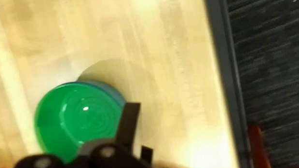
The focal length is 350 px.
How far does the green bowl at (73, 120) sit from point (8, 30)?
14.4 cm

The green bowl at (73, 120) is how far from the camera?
47.4 cm

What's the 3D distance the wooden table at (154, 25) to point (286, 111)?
110.1 cm

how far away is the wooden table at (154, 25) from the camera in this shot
42.5 cm

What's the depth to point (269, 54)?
132.1 cm

